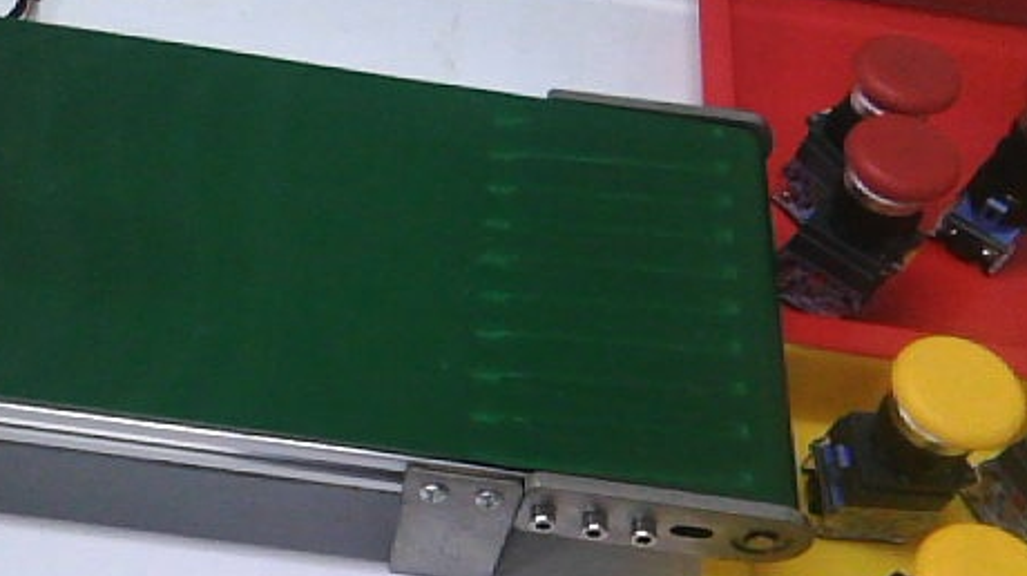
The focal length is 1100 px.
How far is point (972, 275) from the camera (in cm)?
44.3
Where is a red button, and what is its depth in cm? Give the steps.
Location: (905, 74)
Opposite edges: (856, 75), (958, 75)
Apparent size = 958 − 856 = 102 px
Physical size ≈ 3.6 cm
Depth = focal length × physical size / apparent size = 1100 × 3.6 / 102 = 38.8 cm
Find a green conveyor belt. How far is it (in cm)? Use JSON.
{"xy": [157, 231], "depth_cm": 33.3}
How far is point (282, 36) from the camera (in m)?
0.487
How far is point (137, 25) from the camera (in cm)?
48.3
